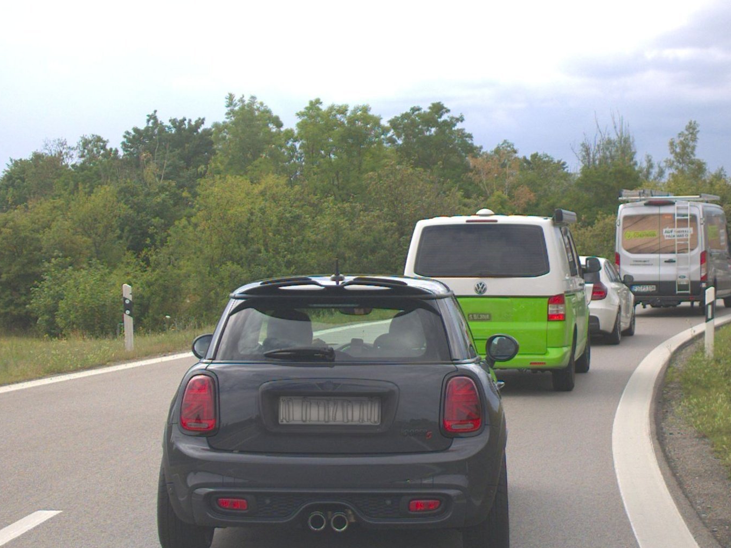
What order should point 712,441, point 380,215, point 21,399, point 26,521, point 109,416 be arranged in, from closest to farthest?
point 26,521 < point 712,441 < point 109,416 < point 21,399 < point 380,215

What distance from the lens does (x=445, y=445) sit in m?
8.40

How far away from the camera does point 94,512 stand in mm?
11138

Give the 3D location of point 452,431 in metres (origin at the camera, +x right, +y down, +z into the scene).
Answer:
(0.39, 0.71, 8.39)

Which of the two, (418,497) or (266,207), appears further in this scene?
(266,207)

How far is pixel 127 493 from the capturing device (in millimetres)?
11816

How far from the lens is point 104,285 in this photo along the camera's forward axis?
155 ft

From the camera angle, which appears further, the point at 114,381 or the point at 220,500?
the point at 114,381

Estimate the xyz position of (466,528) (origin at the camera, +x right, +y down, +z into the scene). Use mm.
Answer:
(468, 1182, 8616)

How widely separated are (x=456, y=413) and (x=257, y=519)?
1.05 metres

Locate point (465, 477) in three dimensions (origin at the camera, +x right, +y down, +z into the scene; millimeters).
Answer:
(463, 933, 8543)

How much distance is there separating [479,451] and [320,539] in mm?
847

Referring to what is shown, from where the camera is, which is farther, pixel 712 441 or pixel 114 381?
pixel 114 381

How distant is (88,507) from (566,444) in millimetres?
4980

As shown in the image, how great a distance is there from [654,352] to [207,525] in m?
19.3

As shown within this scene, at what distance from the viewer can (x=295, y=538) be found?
28.0ft

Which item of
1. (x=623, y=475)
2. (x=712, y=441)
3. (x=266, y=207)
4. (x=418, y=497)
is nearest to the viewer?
(x=418, y=497)

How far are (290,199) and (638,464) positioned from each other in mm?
47244

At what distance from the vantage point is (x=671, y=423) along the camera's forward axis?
17.1m

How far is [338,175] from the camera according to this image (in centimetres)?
7159

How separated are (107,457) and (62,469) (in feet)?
2.56

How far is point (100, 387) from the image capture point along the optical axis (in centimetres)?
2115

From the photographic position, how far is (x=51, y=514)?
35.8 feet
